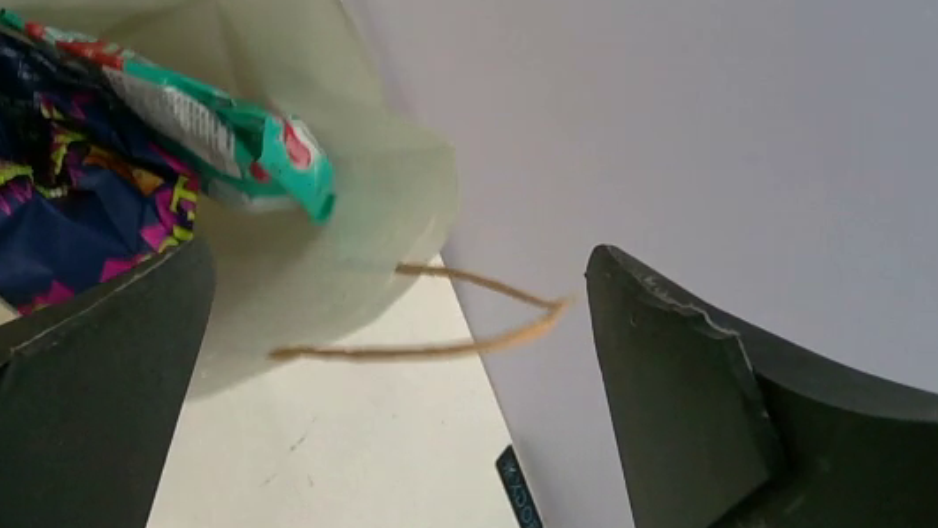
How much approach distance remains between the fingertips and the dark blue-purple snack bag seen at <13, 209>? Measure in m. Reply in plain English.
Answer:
The dark blue-purple snack bag seen at <13, 209> lies ahead of the gripper tips, along the gripper axis, by 0.064m.
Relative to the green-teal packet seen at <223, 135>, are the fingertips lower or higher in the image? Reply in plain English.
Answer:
The fingertips are lower in the image.
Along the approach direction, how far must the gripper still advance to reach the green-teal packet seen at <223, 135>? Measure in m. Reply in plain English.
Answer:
Along the tool axis, the green-teal packet seen at <223, 135> sits beyond the tool tip by 0.131m.
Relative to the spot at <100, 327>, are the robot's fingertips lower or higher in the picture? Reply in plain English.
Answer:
The robot's fingertips are higher in the picture.
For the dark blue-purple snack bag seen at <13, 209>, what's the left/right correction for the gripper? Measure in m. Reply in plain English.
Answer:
The off-center distance of the dark blue-purple snack bag seen at <13, 209> from the gripper centerline is 0.143m left.
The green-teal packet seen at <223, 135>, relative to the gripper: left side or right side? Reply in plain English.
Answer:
From the hand's current position, the green-teal packet seen at <223, 135> is to the left.
